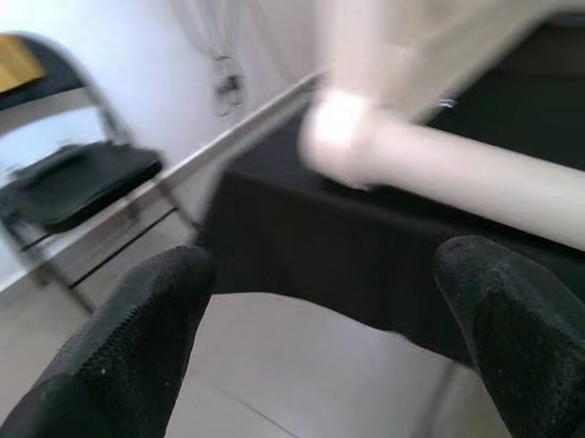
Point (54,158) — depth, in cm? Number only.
100.3
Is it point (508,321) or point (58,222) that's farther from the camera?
point (58,222)
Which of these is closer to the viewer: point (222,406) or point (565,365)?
point (565,365)
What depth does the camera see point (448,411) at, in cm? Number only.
80.9
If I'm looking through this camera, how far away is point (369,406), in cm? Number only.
84.1
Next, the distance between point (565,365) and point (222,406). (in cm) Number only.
93.8
